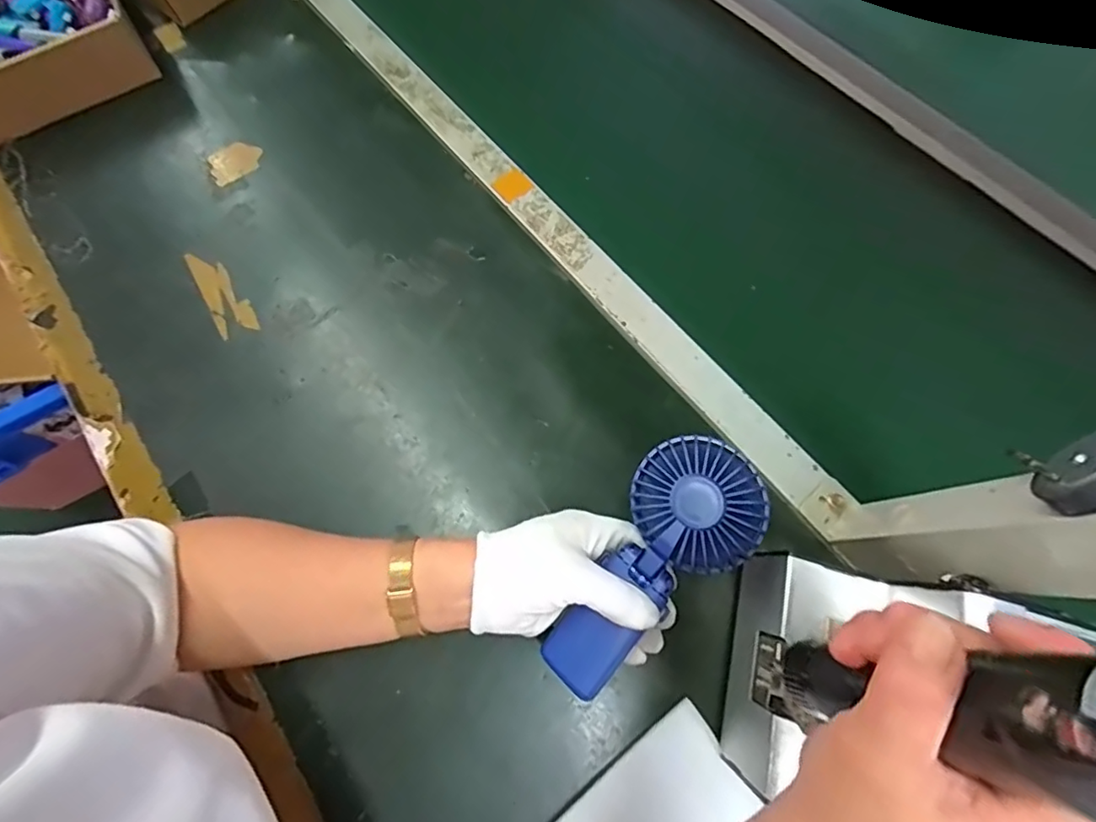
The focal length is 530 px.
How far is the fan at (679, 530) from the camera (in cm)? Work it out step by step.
Edges: (541, 656), (752, 466)
Physical size ~ 18.5 cm
Apparent size = sqrt((752 - 541)**2 + (656 - 466)**2) = 284 px
Depth = focal length * physical size / apparent size = 530 * 18.5 / 284 = 34.5 cm
